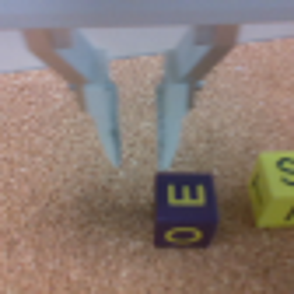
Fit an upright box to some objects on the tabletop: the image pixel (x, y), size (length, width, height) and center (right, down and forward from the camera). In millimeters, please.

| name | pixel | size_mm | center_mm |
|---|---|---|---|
| purple letter cube | [187, 211] | [35, 34, 35] | [22, 40, 228] |

